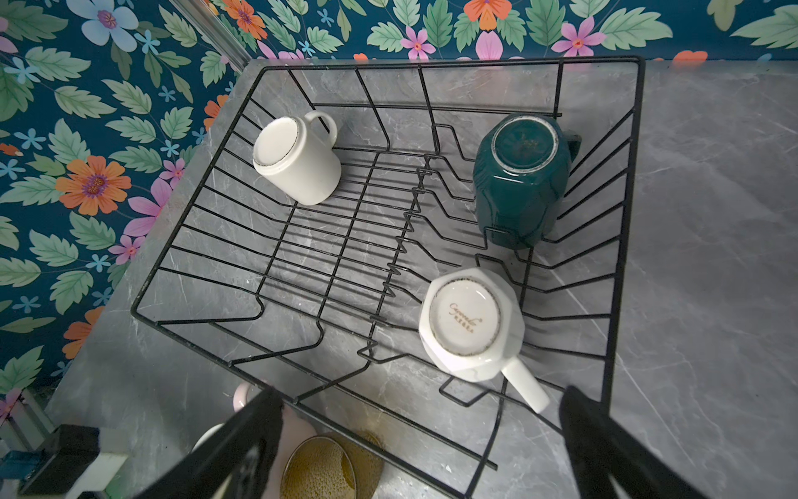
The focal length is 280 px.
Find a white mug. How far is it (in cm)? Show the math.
Location: (295, 158)
Opposite edges: (253, 163), (336, 155)
Apparent size = √((336 − 253)² + (163 − 155)²) = 83 px
Actual size ≈ 10.5 cm
Depth = focal length × actual size / apparent size = 280 × 10.5 / 83 = 35.4 cm
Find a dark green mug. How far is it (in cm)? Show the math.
Location: (528, 151)
Opposite edges: (474, 165), (563, 194)
Apparent size = √((563 − 474)² + (194 − 165)²) = 94 px
Actual size ≈ 7.0 cm
Depth = focal length × actual size / apparent size = 280 × 7.0 / 94 = 20.9 cm
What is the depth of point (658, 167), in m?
0.303
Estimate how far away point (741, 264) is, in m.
0.254
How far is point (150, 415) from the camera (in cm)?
40.6
